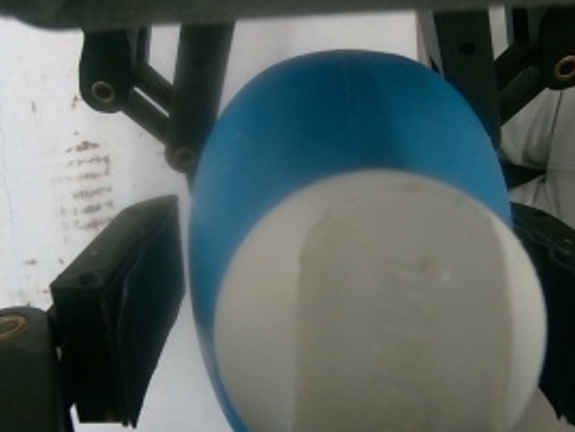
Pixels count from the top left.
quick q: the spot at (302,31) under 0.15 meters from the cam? No
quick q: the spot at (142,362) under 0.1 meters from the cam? Yes
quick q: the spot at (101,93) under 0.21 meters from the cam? Yes
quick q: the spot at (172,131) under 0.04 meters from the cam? No
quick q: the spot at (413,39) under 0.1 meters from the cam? No
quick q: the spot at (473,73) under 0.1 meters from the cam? Yes
